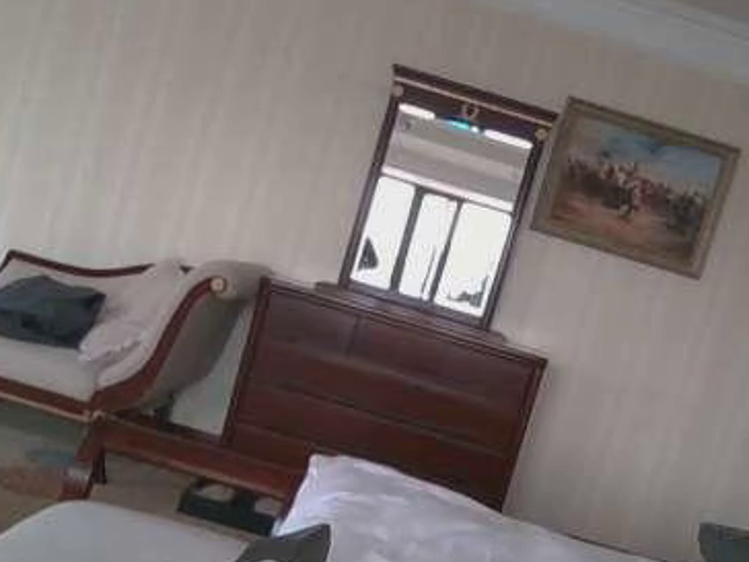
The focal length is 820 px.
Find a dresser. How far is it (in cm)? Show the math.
Location: (348, 373)
Edge pixels: (243, 361), (524, 434)
Size in pixels = sqrt((524 - 243)**2 + (434 - 361)**2) = 290 px
Actual size ~ 113.3 cm
Depth = focal length * actual size / size in pixels = 820 * 113.3 / 290 = 320.4 cm
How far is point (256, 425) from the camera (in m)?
3.18
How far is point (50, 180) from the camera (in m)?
3.50
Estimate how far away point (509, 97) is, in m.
3.55
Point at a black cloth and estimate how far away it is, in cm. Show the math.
Location: (42, 311)
Edge pixels: (27, 340), (43, 276)
Size in pixels = sqrt((43 - 27)**2 + (340 - 276)**2) = 66 px
Actual size ~ 25.8 cm
Depth = focal length * actual size / size in pixels = 820 * 25.8 / 66 = 320.5 cm
